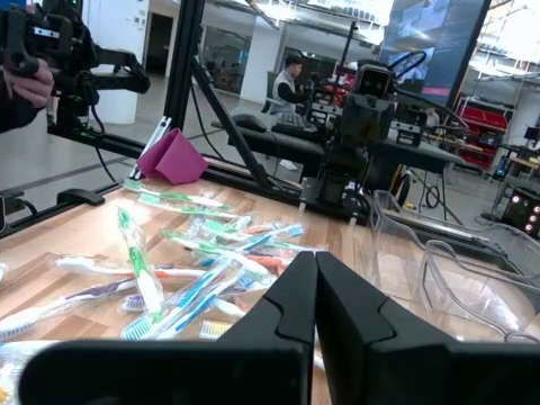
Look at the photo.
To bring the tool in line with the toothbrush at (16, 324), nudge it left.
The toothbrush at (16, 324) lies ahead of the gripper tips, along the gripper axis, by 14.2 cm.
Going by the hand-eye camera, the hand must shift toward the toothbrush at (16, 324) down.
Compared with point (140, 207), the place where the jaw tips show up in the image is lower.
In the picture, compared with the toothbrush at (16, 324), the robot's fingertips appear higher.
